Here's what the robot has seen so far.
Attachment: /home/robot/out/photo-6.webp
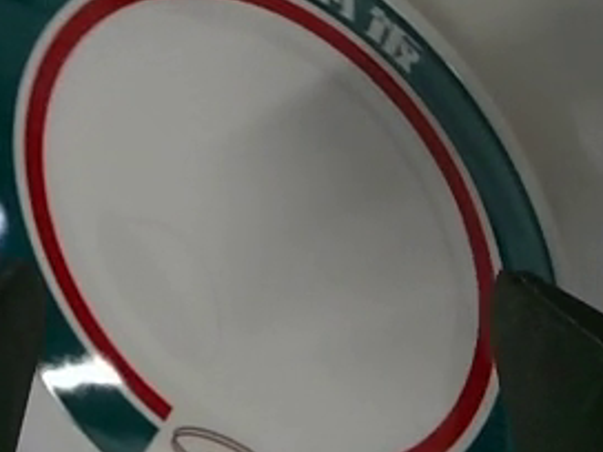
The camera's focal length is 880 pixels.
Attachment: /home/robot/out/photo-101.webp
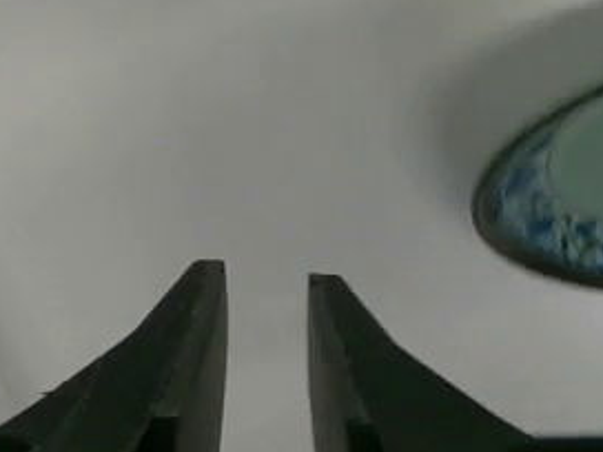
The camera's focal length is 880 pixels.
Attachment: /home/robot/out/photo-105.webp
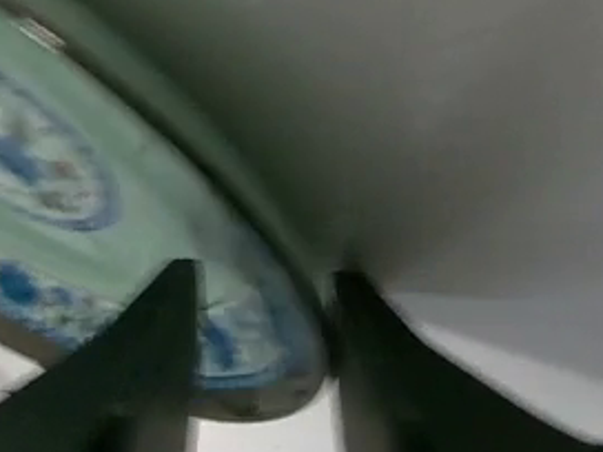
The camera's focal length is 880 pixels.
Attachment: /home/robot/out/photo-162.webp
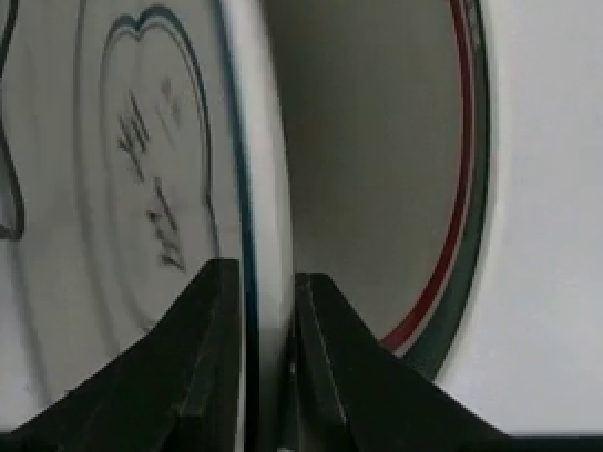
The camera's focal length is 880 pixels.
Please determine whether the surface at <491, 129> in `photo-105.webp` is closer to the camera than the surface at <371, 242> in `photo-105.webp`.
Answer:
Yes.
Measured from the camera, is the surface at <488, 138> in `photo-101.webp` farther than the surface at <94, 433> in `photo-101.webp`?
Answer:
Yes.
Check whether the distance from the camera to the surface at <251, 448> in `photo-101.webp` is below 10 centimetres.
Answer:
No.
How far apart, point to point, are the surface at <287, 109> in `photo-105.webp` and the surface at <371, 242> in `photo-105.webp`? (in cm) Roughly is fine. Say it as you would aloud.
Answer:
Three centimetres.
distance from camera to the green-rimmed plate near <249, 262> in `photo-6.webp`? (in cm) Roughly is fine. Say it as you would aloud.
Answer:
Twenty-six centimetres.
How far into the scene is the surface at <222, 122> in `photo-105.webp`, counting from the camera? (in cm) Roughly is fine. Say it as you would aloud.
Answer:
Twelve centimetres.
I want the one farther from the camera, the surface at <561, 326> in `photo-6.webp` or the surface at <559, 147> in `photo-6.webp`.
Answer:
The surface at <559, 147> in `photo-6.webp`.
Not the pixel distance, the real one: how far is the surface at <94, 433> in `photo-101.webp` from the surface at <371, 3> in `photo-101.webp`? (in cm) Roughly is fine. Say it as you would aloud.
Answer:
Twenty-one centimetres.
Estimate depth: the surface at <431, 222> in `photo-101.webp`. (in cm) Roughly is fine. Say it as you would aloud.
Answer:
Twenty-nine centimetres.
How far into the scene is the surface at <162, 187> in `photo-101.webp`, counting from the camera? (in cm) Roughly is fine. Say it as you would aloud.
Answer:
Thirty centimetres.
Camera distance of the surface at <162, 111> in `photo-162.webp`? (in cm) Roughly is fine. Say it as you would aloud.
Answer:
Eighteen centimetres.
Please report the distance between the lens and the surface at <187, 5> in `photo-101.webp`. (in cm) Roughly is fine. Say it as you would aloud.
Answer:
Twenty-eight centimetres.
